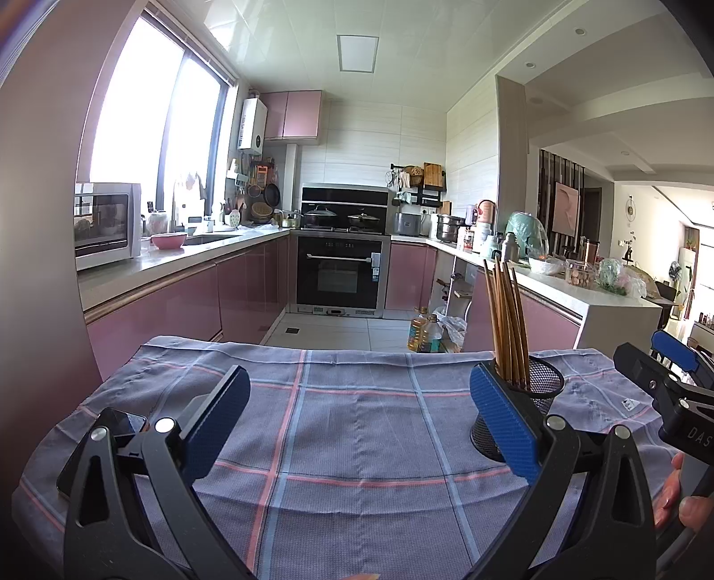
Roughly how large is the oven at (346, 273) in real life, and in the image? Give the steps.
Actual size ~ 82.4 cm
Edge pixels: (296, 271), (386, 276)
Size in pixels = sqrt((386 - 296)**2 + (276 - 271)**2) = 90 px
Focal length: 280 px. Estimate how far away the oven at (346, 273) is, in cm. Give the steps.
Depth = focal length * actual size / size in pixels = 280 * 82.4 / 90 = 256.4 cm
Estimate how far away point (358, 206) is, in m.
2.696
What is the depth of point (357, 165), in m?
2.777
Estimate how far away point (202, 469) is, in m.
0.062
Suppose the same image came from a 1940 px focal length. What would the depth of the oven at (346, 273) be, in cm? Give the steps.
Depth = focal length * actual size / size in pixels = 1940 * 82.4 / 90 = 1776.2 cm
